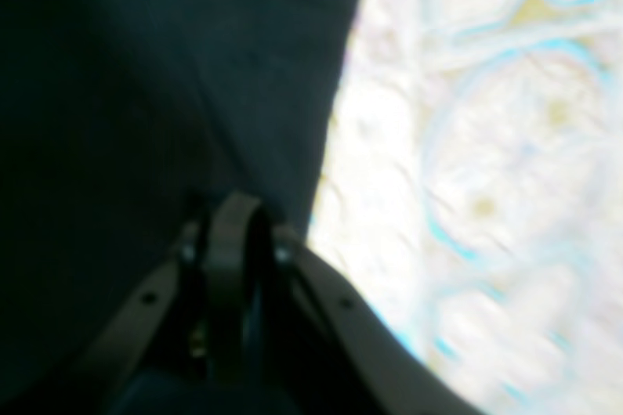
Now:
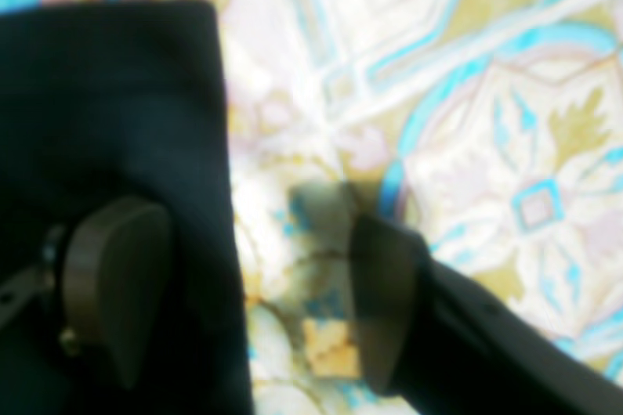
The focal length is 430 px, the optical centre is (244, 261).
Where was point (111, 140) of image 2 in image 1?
[268, 35]
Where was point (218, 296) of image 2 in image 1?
[309, 177]
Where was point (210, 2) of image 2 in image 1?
out of view
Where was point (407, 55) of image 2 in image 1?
[480, 33]
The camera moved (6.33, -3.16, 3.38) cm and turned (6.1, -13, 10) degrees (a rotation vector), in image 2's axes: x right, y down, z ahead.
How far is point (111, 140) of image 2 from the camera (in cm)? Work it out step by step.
Match in image 1: (268, 35)
Lens distortion: small
With the camera's turn undone = (268, 35) rotated by (-6.1, 13, -10) degrees = (329, 76)
Parallax in x = 329 - 111 = 218 px
Pixels from centre = 329 - 244 = 85 px
Depth = (focal length * move right - pixels from centre * move ahead) / parallax = (430 * 6.33 - 85 * 3.38) / 218 = (2721.9 - 287.3) / 218 = 2434.6 / 218 = 11.2 cm
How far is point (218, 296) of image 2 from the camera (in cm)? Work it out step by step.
Match in image 1: (309, 177)
Lens distortion: small
With the camera's turn undone = (309, 177) rotated by (-6.1, 13, -10) degrees = (399, 201)
Parallax in x = 399 - 218 = 181 px
Pixels from centre = 399 - 244 = 155 px
Depth = (focal length * move right - pixels from centre * move ahead) / parallax = (430 * 6.33 - 155 * 3.38) / 181 = (2721.9 - 523.9) / 181 = 2198 / 181 = 12.1 cm
